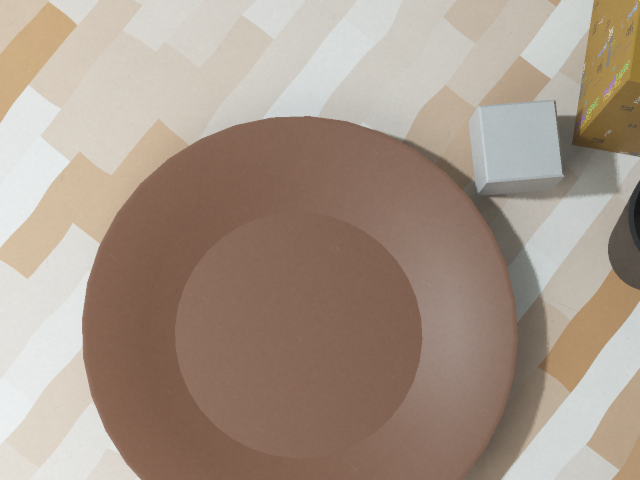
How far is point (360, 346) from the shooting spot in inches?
52.95

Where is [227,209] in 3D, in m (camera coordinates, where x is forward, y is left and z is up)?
(1.349, 0.053, 0.018)

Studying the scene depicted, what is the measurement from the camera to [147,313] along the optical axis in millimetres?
1334

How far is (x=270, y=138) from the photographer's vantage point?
1.34 meters

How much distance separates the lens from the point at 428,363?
4.411 ft

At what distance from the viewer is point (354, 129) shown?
52.93 inches

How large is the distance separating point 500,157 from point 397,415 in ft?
0.52

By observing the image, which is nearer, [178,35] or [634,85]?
[634,85]

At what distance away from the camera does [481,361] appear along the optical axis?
1.33 meters

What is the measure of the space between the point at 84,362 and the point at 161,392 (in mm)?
48

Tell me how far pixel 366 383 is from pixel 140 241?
0.15 m

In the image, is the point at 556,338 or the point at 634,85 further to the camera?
the point at 556,338

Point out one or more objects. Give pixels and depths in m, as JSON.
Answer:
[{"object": "cube", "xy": [516, 147], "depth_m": 1.328}]

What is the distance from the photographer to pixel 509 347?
133.1cm

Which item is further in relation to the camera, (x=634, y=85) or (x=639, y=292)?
(x=639, y=292)

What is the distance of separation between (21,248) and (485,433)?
0.937 ft

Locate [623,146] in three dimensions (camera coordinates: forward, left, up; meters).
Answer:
(1.358, -0.176, 0.054)

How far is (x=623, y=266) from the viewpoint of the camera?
4.352 ft
